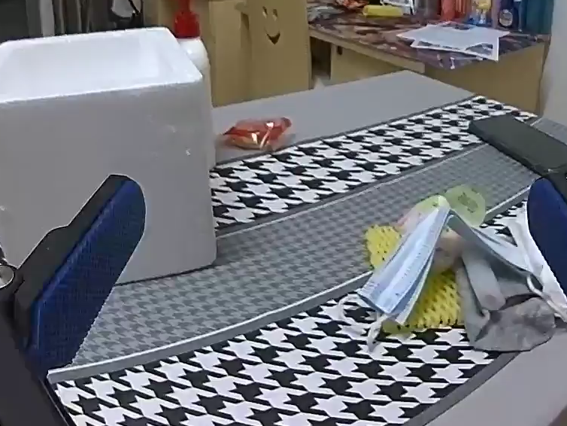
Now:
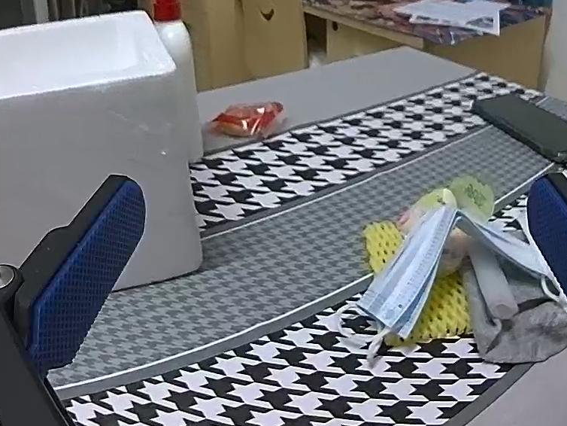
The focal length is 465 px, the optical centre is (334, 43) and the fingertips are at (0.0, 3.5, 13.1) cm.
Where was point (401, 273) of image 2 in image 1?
[398, 267]
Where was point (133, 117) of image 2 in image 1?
[160, 119]
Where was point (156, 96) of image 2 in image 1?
[182, 103]
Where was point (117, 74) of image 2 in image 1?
[143, 82]
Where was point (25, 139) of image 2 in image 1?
[62, 135]
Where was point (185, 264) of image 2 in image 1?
[200, 259]
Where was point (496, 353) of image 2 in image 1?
[485, 341]
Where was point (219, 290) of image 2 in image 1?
[231, 283]
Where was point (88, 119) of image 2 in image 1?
[121, 119]
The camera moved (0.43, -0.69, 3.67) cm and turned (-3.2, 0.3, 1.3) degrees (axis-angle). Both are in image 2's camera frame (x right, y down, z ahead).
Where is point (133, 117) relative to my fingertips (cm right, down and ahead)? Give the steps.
Match in image 1: (160, 119)
Lens distortion: too large to triangulate
Estimated depth ≈ 24.5 cm
Right of the camera ≈ -11.5 cm
Down from the camera ≈ 4.2 cm
Offset = (right, down, depth) − fingertips = (-11.5, 4.2, 24.5) − (0.0, 3.5, 13.1) = (-11.5, 0.7, 11.4) cm
Between the fingers? no
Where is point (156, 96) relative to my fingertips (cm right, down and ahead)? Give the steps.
Match in image 1: (182, 103)
Lens distortion: too large to triangulate
Estimated depth ≈ 25.0 cm
Right of the camera ≈ -10.2 cm
Down from the camera ≈ 3.1 cm
Offset = (right, down, depth) − fingertips = (-10.2, 3.1, 25.0) − (0.0, 3.5, 13.1) = (-10.2, -0.4, 11.9) cm
Between the fingers? no
